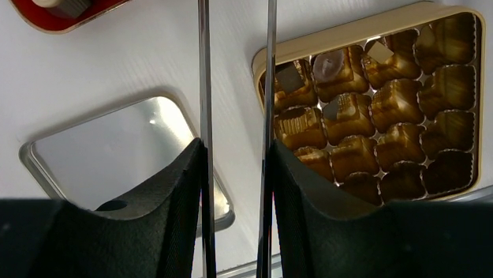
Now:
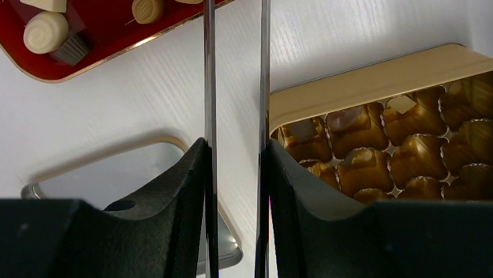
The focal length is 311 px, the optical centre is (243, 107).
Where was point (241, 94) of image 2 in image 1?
[233, 50]
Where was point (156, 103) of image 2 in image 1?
[153, 59]
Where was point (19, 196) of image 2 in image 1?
[16, 159]
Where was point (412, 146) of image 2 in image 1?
[392, 99]
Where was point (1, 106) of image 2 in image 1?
[3, 62]
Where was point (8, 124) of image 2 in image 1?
[9, 81]
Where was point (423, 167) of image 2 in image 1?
[402, 115]
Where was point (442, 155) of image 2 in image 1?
[418, 100]
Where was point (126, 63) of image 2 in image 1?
[125, 19]
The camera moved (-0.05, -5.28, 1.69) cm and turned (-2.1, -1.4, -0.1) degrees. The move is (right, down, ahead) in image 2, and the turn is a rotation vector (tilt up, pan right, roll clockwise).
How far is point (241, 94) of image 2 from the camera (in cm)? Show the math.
Match in image 1: (233, 50)
Lens distortion: small
Without the rotation = (233, 50) rotated by (2.1, 1.4, 0.1) degrees = (241, 38)
Disparity in y = 38 - 94 = -56 px
Pixels from centre = 38 - 107 = -69 px
Depth = (focal length * move down - pixels from centre * move ahead) / disparity = (311 * (-5.28) - (-69) * 1.69) / (-56) = (-1642.08 - (-116.61)) / (-56) = -1525.47 / (-56) = 27.2 cm
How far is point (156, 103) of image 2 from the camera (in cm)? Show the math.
Match in image 1: (153, 59)
Lens distortion: small
Without the rotation = (153, 59) rotated by (2.1, 1.4, 0.1) degrees = (161, 47)
Disparity in y = 47 - 103 = -56 px
Pixels from centre = 47 - 107 = -60 px
Depth = (focal length * move down - pixels from centre * move ahead) / disparity = (311 * (-5.28) - (-60) * 1.69) / (-56) = (-1642.08 - (-101.4)) / (-56) = -1540.68 / (-56) = 27.5 cm
